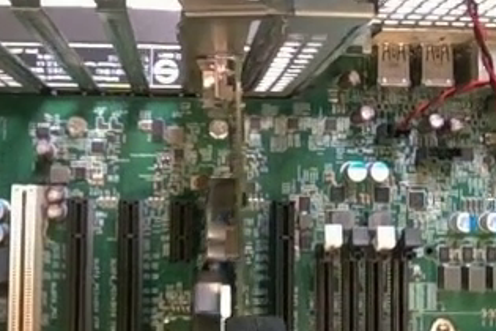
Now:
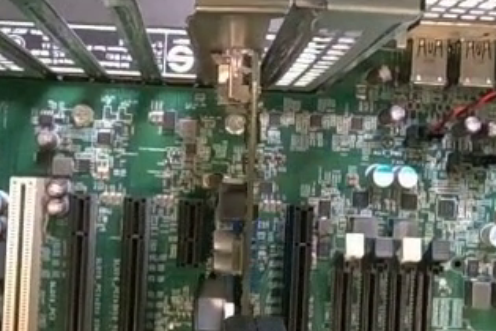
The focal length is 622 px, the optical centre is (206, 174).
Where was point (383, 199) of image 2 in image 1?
[358, 193]
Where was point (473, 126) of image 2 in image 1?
[436, 123]
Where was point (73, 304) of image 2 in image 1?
[73, 303]
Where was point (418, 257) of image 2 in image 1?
[392, 244]
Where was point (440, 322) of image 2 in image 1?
[416, 305]
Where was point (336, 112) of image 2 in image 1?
[311, 115]
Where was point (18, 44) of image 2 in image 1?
[18, 61]
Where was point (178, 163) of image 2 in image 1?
[167, 167]
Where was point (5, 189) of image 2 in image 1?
[7, 198]
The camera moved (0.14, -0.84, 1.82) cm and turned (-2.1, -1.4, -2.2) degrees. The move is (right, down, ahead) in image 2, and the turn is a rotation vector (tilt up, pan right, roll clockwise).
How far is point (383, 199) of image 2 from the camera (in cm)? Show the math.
Match in image 1: (358, 193)
Lens distortion: small
With the camera's turn undone = (358, 193) rotated by (2.1, 1.4, 2.2) degrees = (374, 176)
Shift in y = 176 - 199 = -23 px
Pixels from centre = 176 - 174 = 2 px
Depth = (focal length * move down - pixels from centre * move ahead) / shift = (622 * (-0.84) - 2 * 1.82) / (-23) = (-522.48 - 3.64) / (-23) = -526.12 / (-23) = 22.9 cm
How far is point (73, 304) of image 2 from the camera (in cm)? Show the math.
Match in image 1: (73, 303)
Lens distortion: small
With the camera's turn undone = (73, 303) rotated by (2.1, 1.4, 2.2) degrees = (85, 274)
Shift in y = 274 - 304 = -30 px
Pixels from centre = 274 - 174 = 100 px
Depth = (focal length * move down - pixels from centre * move ahead) / shift = (622 * (-0.84) - 100 * 1.82) / (-30) = (-522.48 - 182) / (-30) = -704.48 / (-30) = 23.5 cm
